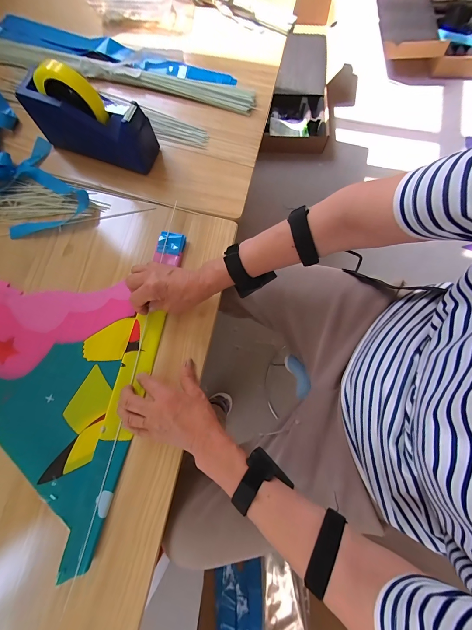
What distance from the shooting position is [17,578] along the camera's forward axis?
948mm

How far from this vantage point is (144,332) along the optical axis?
434 millimetres

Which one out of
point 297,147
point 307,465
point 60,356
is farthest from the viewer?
point 297,147

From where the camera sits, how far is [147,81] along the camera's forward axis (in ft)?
1.719

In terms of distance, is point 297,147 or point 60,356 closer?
point 60,356

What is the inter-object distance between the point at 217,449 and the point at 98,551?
0.832ft

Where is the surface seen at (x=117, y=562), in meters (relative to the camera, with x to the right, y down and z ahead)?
(-0.177, 0.369, 0.385)

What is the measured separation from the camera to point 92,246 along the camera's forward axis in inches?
18.36

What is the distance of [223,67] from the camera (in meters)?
0.543

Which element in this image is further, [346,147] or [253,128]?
[346,147]

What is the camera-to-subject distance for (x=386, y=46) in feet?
3.503

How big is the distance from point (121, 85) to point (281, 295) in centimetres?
55.1

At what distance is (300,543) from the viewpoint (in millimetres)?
267

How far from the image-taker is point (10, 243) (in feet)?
1.517

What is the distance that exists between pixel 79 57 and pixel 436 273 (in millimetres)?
798

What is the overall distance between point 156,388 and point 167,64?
0.665 meters

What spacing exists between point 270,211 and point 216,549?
1185 mm

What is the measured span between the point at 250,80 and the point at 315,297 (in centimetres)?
48.4

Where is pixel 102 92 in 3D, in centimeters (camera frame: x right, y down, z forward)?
(-27.8, -46.2, 53.5)

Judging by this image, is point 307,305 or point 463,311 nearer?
point 463,311

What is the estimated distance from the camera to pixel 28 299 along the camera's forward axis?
44.2 cm

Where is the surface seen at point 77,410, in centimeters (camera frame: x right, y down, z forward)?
(-25.2, 15.1, 40.9)

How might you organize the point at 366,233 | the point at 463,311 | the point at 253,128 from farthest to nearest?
the point at 253,128 → the point at 366,233 → the point at 463,311
